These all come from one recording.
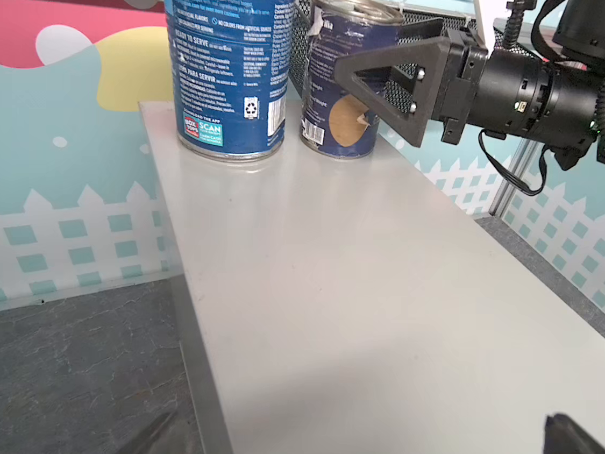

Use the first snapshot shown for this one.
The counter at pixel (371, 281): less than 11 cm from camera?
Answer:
nope
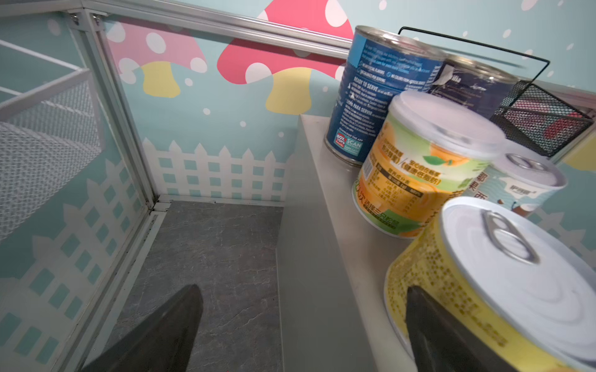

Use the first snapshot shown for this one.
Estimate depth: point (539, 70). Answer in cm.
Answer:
Somewhere near 24.1 cm.
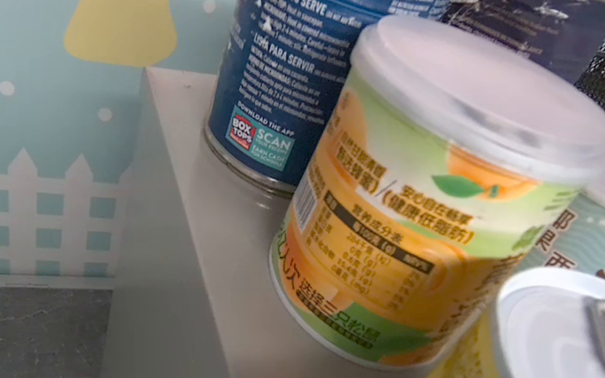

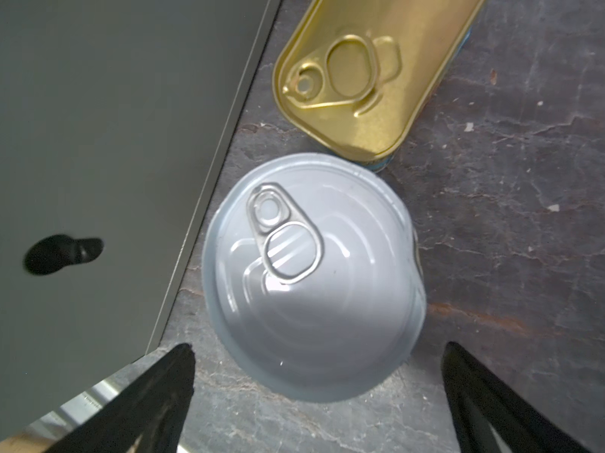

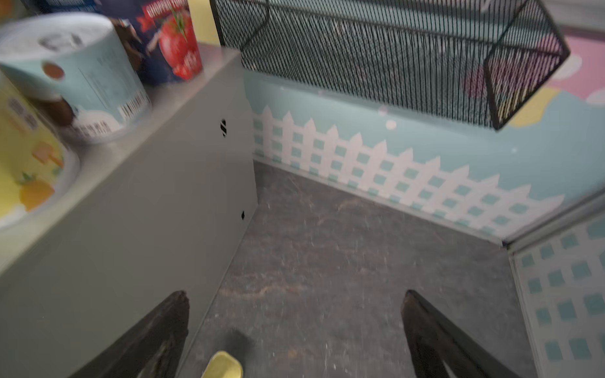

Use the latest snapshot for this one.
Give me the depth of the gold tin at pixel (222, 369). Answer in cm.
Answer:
Maybe 33.6 cm.
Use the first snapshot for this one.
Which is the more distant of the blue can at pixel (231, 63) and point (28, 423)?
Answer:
That's point (28, 423).
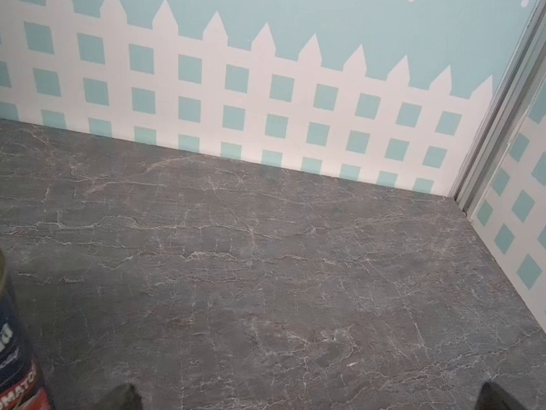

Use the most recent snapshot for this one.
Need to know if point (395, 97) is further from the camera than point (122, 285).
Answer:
yep
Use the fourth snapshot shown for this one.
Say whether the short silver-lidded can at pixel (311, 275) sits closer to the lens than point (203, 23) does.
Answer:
yep
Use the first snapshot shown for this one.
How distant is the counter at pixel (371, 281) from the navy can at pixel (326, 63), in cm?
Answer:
That's roughly 16.4 cm.
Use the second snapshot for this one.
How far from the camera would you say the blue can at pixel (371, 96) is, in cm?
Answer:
About 18.8 cm.
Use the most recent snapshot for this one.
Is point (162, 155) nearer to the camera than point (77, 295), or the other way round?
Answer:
The nearer one is point (77, 295).
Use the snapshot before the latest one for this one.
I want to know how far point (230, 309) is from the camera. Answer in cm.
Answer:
Point (230, 309) sits about 42.5 cm away.
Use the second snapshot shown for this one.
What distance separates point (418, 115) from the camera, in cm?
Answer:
12.9 cm, roughly.
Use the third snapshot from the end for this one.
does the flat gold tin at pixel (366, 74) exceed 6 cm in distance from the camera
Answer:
yep
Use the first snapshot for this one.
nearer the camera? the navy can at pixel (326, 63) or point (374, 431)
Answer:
The nearer one is point (374, 431).
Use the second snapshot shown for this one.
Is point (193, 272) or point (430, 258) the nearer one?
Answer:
Point (430, 258) is closer to the camera.
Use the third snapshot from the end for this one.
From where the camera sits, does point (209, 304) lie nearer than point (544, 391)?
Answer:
yep
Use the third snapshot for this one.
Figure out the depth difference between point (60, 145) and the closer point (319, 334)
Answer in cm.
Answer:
Looks like 32.0 cm.
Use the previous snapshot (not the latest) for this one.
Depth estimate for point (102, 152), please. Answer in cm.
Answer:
16.6 cm.
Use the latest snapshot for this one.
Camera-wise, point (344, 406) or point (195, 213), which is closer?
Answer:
Point (344, 406), by the look of it.
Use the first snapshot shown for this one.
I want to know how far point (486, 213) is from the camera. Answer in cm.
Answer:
The camera is 95.5 cm from point (486, 213).
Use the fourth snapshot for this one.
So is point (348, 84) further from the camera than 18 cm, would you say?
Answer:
nope
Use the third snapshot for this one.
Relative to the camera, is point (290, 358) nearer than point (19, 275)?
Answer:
yep
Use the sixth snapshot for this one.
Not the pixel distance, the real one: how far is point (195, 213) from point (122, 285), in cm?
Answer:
Somewhere around 10.6 cm.
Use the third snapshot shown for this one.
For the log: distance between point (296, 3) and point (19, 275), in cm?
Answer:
Roughly 53.8 cm.
